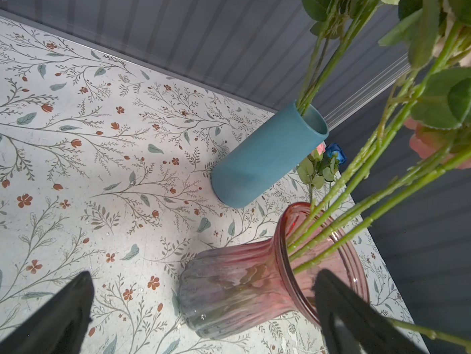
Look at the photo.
Relative to the jaws, the side-to-side position of the blue vase is 9.8 cm right.
